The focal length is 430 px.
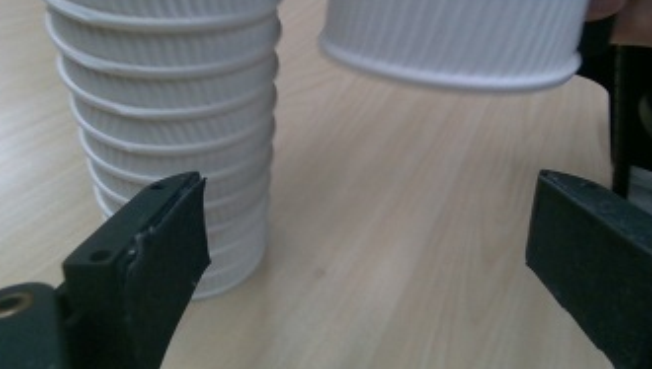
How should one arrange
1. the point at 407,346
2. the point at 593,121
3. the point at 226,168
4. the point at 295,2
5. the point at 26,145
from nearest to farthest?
the point at 226,168
the point at 407,346
the point at 26,145
the point at 593,121
the point at 295,2

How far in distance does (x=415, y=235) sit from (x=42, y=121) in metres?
0.259

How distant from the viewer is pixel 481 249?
258 mm

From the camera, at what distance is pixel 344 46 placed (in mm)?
115

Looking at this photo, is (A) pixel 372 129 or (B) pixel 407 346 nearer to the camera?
(B) pixel 407 346

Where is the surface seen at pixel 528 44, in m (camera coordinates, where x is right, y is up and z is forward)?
(0.048, 0.033, 0.100)

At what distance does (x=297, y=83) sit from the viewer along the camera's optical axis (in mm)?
372

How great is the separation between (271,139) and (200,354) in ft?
0.326

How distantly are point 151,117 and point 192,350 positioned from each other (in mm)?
110

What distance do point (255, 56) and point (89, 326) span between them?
0.330ft

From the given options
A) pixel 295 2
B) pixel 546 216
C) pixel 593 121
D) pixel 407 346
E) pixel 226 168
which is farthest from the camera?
pixel 295 2

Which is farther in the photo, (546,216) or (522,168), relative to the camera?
(522,168)

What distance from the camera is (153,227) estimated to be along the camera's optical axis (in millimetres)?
73

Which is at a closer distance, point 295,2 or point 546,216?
point 546,216

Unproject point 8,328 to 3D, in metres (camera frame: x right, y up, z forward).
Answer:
(-0.042, -0.019, 0.057)

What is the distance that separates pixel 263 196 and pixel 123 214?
0.409ft

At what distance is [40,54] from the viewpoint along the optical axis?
0.351m

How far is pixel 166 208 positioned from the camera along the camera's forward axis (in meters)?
0.079

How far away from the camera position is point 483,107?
15.15 inches

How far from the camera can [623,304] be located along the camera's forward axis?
71 mm

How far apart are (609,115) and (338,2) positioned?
411 millimetres

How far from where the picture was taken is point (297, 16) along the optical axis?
1.576ft

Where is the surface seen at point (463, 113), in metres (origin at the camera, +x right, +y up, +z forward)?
(0.120, 0.062, 0.372)
